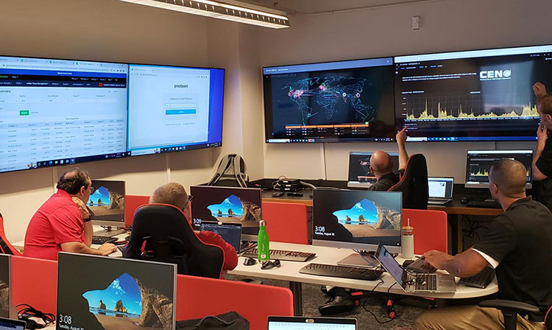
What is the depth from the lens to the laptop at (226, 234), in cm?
403.9
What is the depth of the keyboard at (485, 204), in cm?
519.1
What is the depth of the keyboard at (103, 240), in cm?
467.2
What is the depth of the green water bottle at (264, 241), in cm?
385.2
